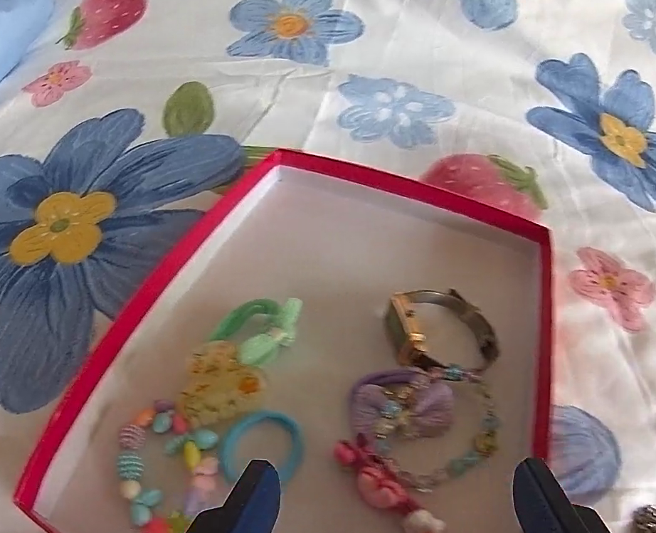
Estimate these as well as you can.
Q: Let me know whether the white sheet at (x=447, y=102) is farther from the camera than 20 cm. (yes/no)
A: Yes.
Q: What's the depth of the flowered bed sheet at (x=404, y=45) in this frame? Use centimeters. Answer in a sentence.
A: The estimated depth of the flowered bed sheet at (x=404, y=45) from the camera is 45.5 cm.
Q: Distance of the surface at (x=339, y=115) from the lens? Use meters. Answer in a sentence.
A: Seen from the camera, the surface at (x=339, y=115) lies at a depth of 0.402 m.
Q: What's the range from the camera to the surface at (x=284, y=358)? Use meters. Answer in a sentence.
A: Along the camera's viewing axis, the surface at (x=284, y=358) is 0.223 m out.
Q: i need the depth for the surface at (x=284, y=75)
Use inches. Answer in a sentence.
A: The camera is separated from the surface at (x=284, y=75) by 16.0 in.
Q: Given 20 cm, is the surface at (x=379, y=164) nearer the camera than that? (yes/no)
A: No.
